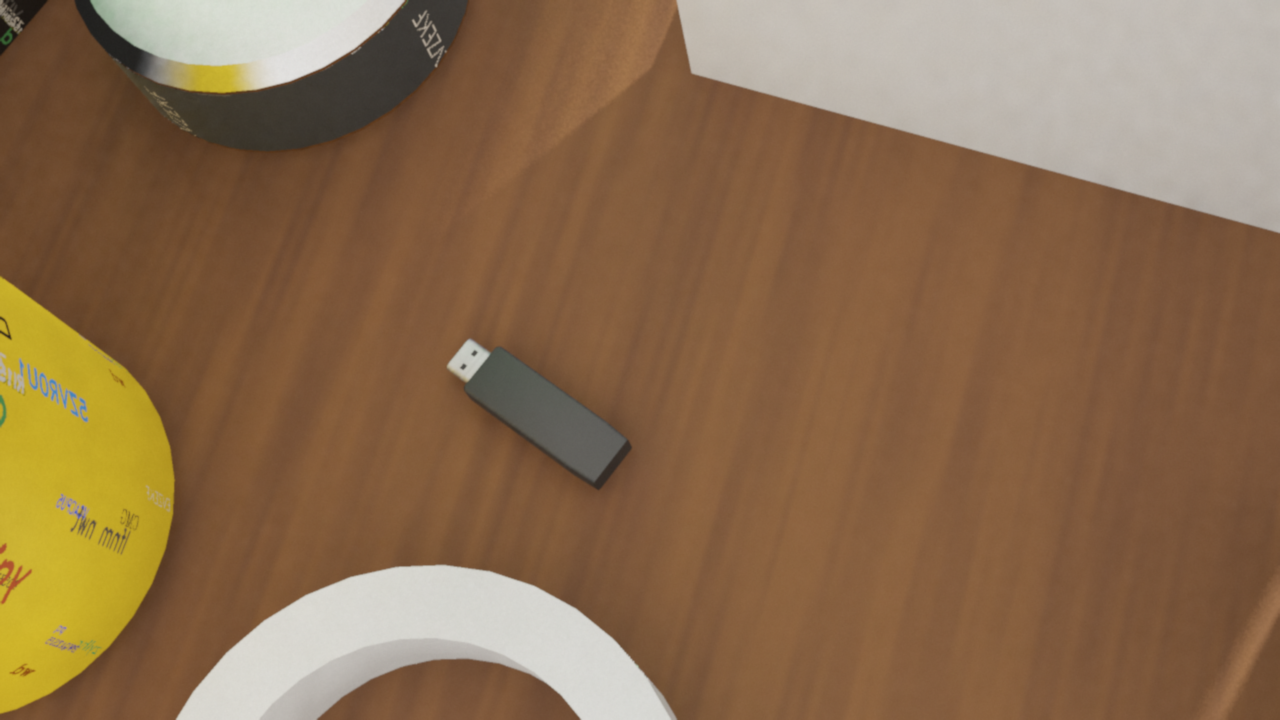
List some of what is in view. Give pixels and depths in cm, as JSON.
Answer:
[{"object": "plug", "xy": [540, 412], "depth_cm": 30.7}]

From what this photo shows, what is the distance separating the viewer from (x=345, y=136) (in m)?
0.339

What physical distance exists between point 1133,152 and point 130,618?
0.220m

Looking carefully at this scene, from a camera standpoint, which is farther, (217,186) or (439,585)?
(217,186)

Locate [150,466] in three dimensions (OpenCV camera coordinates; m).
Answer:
(-0.098, 0.021, 0.304)

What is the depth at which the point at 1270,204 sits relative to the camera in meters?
0.297

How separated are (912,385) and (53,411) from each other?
0.535 feet

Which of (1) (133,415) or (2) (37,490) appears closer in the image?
(2) (37,490)

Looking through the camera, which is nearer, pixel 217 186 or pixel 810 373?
pixel 810 373

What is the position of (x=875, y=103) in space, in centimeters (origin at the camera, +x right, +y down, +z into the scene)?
(5.0, -5.4, 31.9)

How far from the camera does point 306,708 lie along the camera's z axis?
29.1 centimetres

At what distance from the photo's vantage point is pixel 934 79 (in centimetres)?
30.1

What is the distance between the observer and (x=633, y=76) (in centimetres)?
33.9

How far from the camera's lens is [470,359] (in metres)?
0.316

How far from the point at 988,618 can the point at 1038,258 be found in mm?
75

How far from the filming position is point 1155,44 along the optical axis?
10.35 inches

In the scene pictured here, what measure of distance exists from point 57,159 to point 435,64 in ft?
0.304

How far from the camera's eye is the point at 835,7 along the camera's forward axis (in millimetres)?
290
